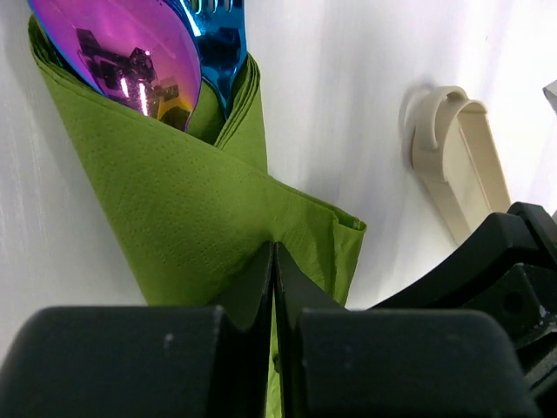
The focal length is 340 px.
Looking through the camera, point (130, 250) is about 11 cm away.
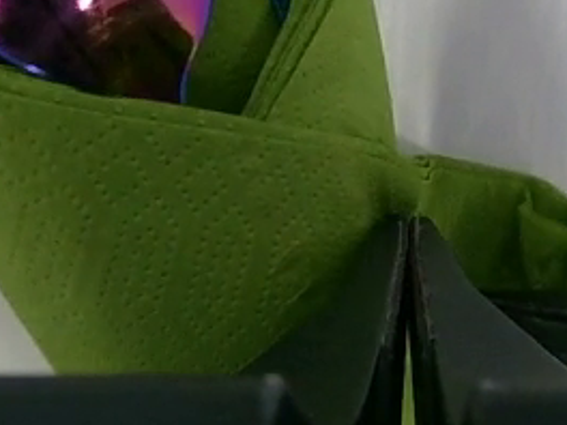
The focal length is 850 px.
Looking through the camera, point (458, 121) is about 15 cm away.
